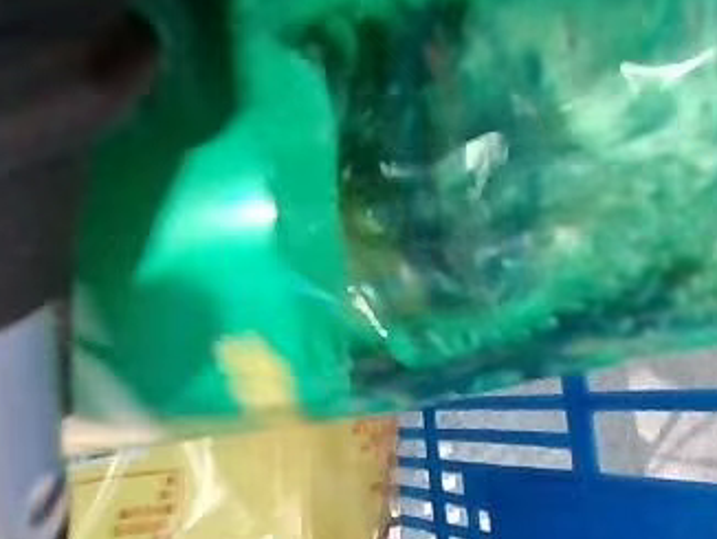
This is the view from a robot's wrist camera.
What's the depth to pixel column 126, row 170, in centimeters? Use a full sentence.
Looking through the camera, pixel column 126, row 170 is about 7.6 cm away.

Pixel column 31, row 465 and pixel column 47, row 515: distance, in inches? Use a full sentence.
The distance separating pixel column 31, row 465 and pixel column 47, row 515 is roughly 0.4 in.

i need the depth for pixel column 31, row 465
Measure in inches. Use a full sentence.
Pixel column 31, row 465 appears at a camera distance of 2.9 in.

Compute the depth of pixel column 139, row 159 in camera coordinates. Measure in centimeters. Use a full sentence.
Pixel column 139, row 159 sits 7.6 cm from the camera.

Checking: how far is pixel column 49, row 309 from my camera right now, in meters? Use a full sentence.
Relative to the camera, pixel column 49, row 309 sits at a depth of 0.066 m.

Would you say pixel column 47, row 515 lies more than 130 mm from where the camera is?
Nope.

